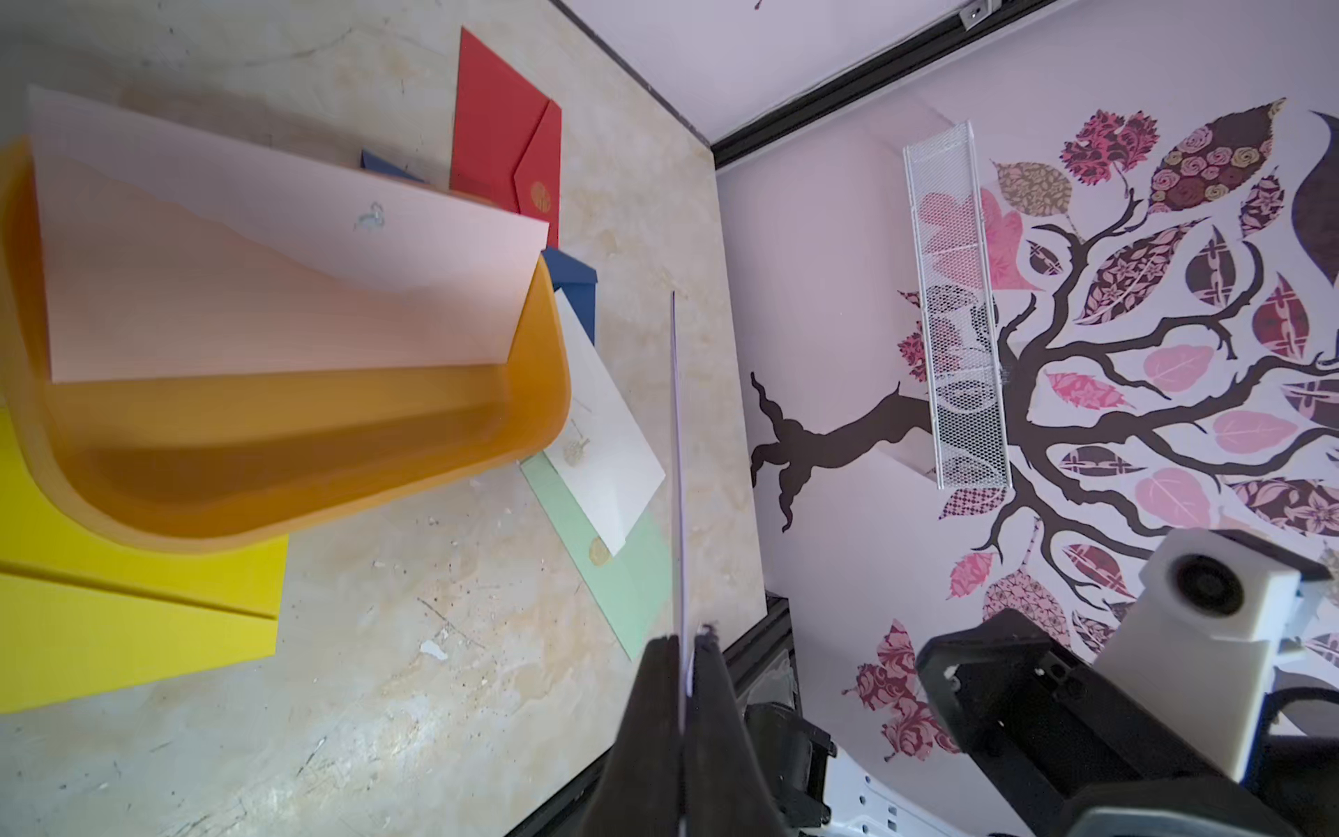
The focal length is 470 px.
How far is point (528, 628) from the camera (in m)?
0.372
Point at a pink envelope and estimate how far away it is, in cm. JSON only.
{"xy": [230, 257], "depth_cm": 20.6}
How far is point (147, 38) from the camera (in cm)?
23.7
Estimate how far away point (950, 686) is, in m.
0.206
